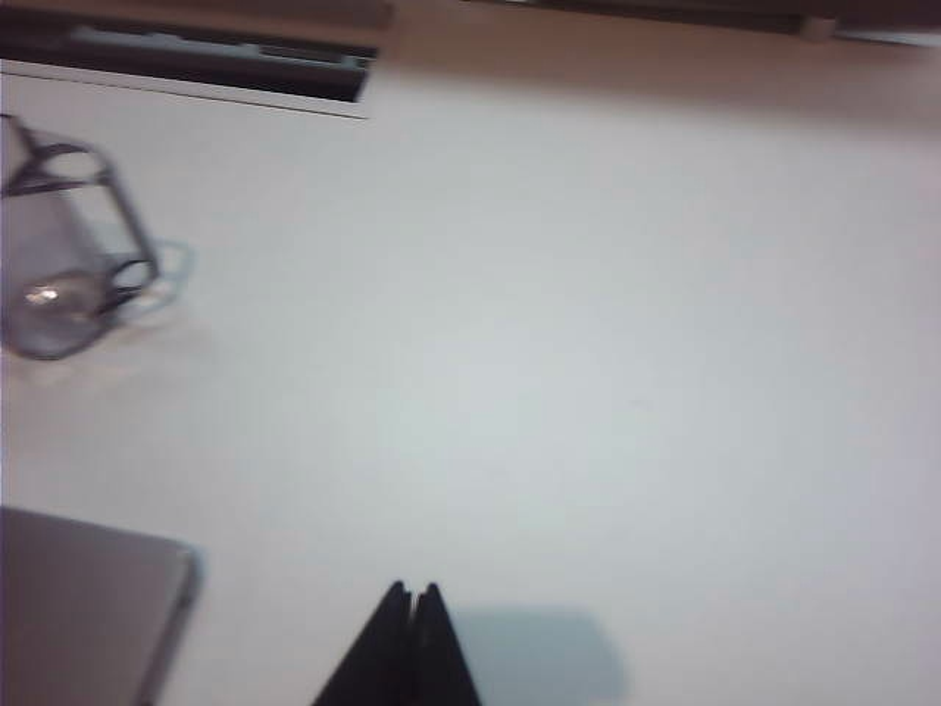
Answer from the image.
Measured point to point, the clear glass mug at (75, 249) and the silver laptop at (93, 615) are 18 centimetres apart.
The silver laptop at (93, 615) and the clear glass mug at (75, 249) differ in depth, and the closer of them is the silver laptop.
